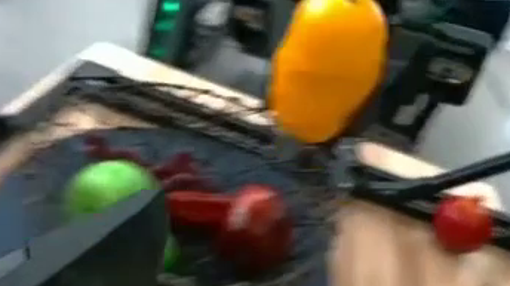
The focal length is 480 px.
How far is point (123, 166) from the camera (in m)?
0.471
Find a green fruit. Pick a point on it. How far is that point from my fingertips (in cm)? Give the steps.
Where the fingertips would meet: pixel (354, 212), depth: about 11.0 cm
Green fruit: pixel (110, 181), depth: about 45.2 cm
Ahead = object depth - fingertip depth = 45.2 - 11.0 = 34.2 cm
Right of the fingertips: about -19.9 cm
Down from the fingertips: about 3.1 cm
Total distance = sqrt(ahead^2 + right^2 + down^2) = sqrt(34.2^2 + (-19.9)^2 + 3.1^2) = 39.7 cm
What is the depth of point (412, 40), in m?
0.344
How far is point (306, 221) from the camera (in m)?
0.544
